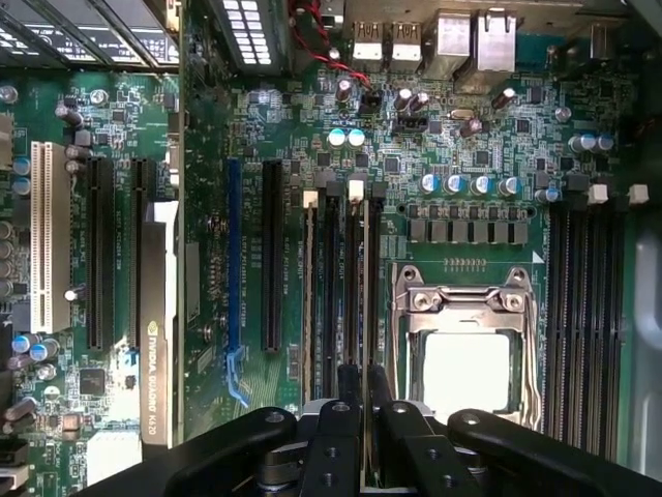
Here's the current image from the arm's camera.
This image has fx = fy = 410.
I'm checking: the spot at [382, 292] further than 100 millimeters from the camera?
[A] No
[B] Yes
[B] Yes
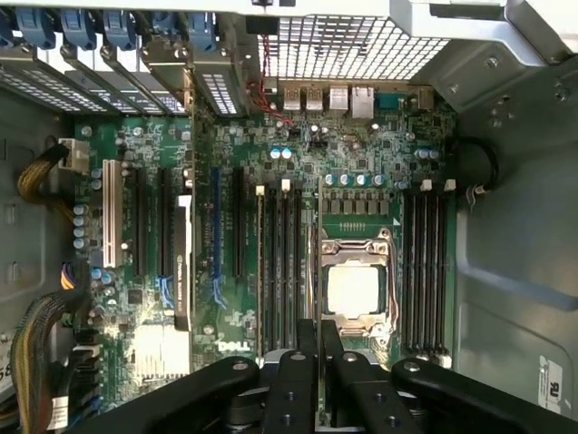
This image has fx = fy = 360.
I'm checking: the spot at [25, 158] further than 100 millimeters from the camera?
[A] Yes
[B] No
[A] Yes
